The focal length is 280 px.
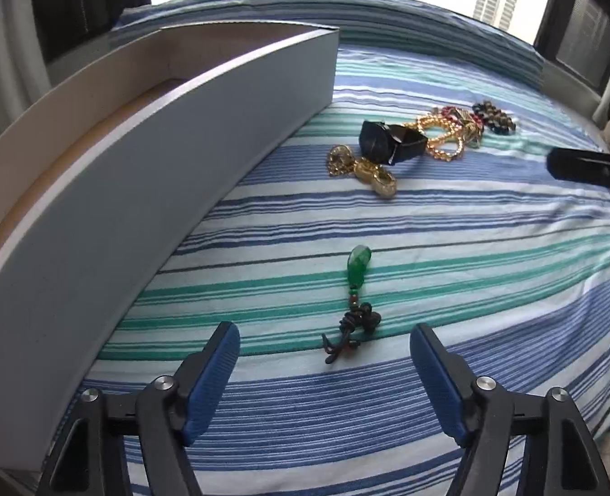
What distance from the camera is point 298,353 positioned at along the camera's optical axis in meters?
0.149

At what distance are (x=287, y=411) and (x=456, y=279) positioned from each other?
0.141 m

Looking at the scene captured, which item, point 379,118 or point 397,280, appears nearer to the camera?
point 397,280

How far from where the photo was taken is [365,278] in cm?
17.6

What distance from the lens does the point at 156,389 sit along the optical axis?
68 millimetres

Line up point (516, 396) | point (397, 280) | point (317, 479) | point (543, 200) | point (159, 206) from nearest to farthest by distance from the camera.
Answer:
point (516, 396)
point (317, 479)
point (159, 206)
point (397, 280)
point (543, 200)

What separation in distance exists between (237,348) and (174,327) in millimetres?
67

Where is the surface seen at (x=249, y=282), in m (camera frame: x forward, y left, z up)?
(0.173, 0.035, -0.021)

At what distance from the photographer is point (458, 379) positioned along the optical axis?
7.0 centimetres

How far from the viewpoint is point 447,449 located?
0.113m

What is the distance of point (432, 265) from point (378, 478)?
5.66 inches

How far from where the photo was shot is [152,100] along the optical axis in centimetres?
32.2

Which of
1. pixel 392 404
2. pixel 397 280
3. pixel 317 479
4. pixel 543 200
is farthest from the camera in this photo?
pixel 543 200

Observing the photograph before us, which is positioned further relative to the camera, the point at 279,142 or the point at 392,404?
the point at 279,142

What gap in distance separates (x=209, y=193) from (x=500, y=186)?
0.912ft

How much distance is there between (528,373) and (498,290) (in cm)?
6.8

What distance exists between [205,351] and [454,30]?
30.48 inches

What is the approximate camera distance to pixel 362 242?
0.629ft

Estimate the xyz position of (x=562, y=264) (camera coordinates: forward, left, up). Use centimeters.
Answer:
(18.3, -24.5, -1.4)

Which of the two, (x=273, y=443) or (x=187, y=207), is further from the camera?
(x=187, y=207)

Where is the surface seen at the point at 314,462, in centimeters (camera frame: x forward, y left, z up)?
(11.3, -0.3, -11.0)

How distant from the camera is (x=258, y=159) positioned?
233 mm

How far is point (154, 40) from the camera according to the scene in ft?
0.974
